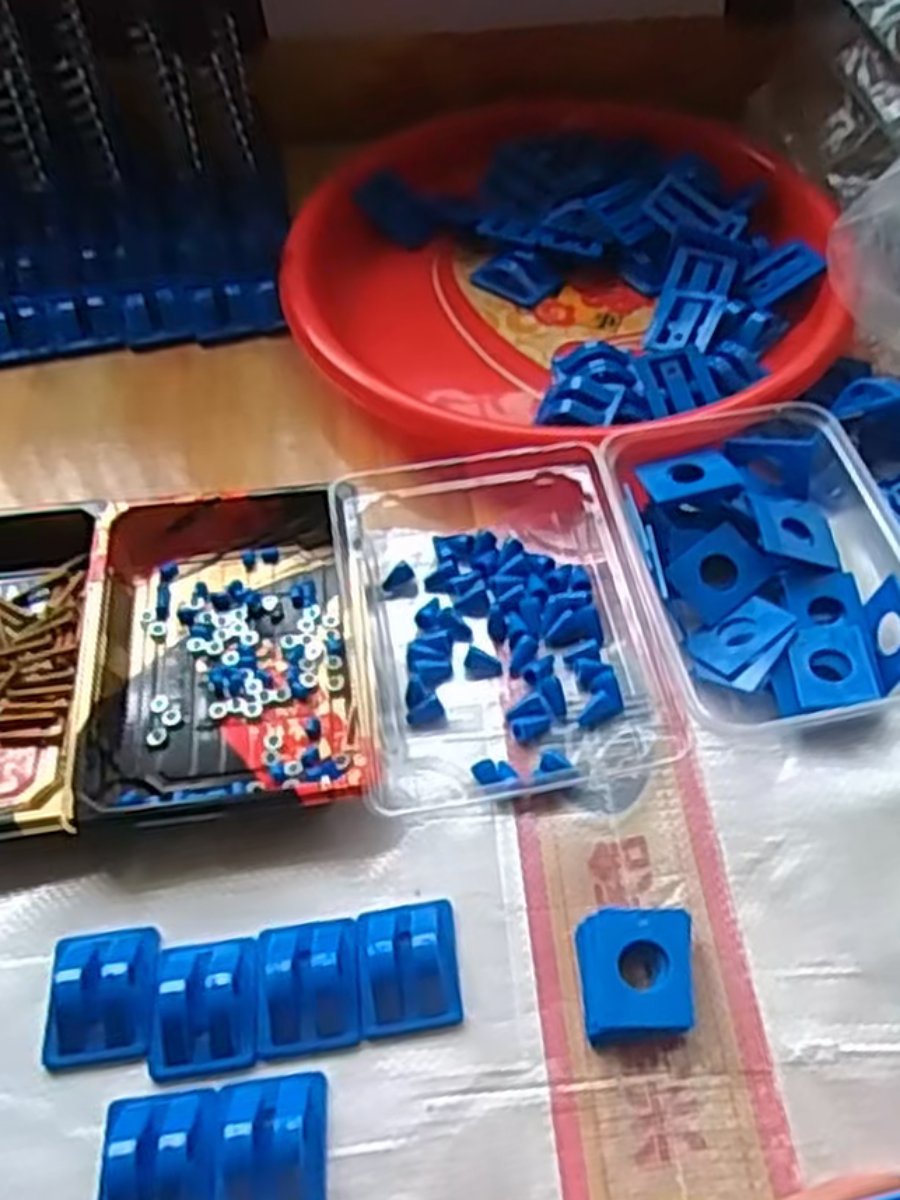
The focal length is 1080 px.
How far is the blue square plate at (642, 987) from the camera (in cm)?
37.0
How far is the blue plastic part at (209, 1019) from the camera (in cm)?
35.8
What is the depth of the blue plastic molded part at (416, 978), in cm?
37.2
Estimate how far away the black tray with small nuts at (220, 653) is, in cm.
43.9
